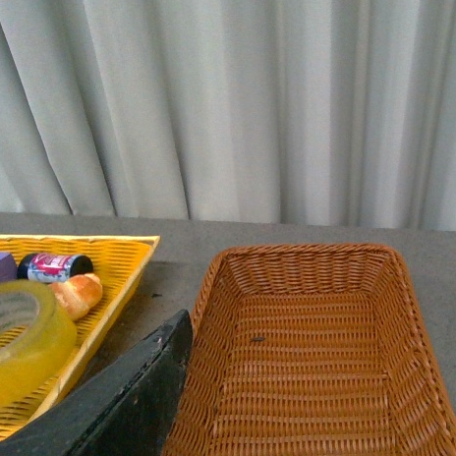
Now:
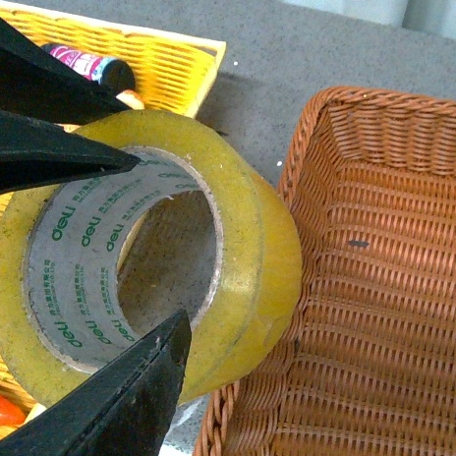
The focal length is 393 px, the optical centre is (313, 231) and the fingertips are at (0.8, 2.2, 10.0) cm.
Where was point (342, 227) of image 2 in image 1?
[245, 332]
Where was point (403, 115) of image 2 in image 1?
[276, 257]
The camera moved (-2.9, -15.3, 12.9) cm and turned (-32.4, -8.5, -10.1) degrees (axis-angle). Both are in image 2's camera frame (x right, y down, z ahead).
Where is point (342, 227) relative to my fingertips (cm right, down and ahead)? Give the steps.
Match in image 1: (245, 332)
Lens distortion: small
Without the rotation = (245, 332) rotated by (32.4, 8.5, 10.1) degrees = (308, 96)
Shift in y = 96 - 227 = -131 px
Pixels from centre = 96 - 231 = -135 px
Depth = (focal length · move down - pixels from centre · move ahead) / shift = (393 · (-15.3) - (-135) · 12.9) / (-131) = (-6012.9 - (-1741.5)) / (-131) = -4271.4 / (-131) = 32.6 cm
Right of the camera = (x - centre x) · depth / focal length = (342 - 313) · 32.6 / 393 = 2.4 cm
Down from the camera = (y - centre y) · depth / focal length = (227 - 231) · 32.6 / 393 = -0.3 cm
From the fingertips = (right, down, depth) - fingertips = (2.4, -0.3, 32.6) - (0.8, 2.2, 10.0) = (1.6, -2.5, 22.6) cm
Would closing now pinch that exact spot? no
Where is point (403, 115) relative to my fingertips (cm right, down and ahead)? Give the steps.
Match in image 1: (276, 257)
Lens distortion: small
Without the rotation = (276, 257) rotated by (32.4, 8.5, 10.1) degrees = (352, 15)
Shift in y = 15 - 115 = -100 px
Pixels from centre = 15 - 231 = -216 px
Depth = (focal length · move down - pixels from centre · move ahead) / shift = (393 · (-15.3) - (-216) · 12.9) / (-100) = (-6012.9 - (-2786.4)) / (-100) = -3226.5 / (-100) = 32.3 cm
Right of the camera = (x - centre x) · depth / focal length = (403 - 313) · 32.3 / 393 = 7.4 cm
Down from the camera = (y - centre y) · depth / focal length = (115 - 231) · 32.3 / 393 = -9.5 cm
From the fingertips = (right, down, depth) - fingertips = (7.4, -9.5, 32.3) - (0.8, 2.2, 10.0) = (6.6, -11.7, 22.3) cm
Would closing now pinch that exact spot? no
